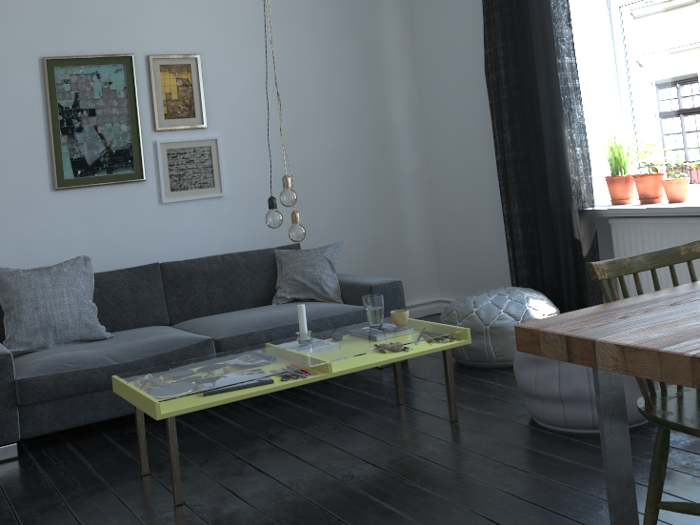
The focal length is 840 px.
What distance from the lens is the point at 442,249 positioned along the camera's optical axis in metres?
6.41

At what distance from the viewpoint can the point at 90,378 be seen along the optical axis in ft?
13.4

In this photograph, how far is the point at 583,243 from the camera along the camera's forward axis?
4893 millimetres

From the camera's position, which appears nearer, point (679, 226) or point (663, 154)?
point (679, 226)

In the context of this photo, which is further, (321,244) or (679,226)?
(321,244)

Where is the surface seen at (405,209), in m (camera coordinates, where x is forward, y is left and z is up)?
(6.35, -0.42, 0.40)

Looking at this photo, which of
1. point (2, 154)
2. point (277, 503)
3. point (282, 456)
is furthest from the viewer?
point (2, 154)

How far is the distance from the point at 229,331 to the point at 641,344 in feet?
9.90

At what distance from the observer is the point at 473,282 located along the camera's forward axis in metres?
6.14

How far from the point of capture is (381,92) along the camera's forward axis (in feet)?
20.4

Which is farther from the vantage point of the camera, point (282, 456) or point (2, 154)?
point (2, 154)

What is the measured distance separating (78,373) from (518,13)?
3.26 meters

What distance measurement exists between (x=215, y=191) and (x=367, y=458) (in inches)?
104

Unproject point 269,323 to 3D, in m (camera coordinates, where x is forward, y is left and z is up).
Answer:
(4.59, 0.43, -0.32)

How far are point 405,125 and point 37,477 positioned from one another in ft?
12.1

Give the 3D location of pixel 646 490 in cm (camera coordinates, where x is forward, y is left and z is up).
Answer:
(285, -96, -73)

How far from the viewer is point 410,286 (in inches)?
252

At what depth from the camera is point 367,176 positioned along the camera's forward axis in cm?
617

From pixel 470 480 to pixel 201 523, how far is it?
94 cm

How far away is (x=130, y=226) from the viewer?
17.5ft

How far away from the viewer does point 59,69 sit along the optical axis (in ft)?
16.6

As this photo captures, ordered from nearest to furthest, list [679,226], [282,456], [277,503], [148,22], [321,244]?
1. [277,503]
2. [282,456]
3. [679,226]
4. [148,22]
5. [321,244]

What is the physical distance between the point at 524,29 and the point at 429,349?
95.5 inches
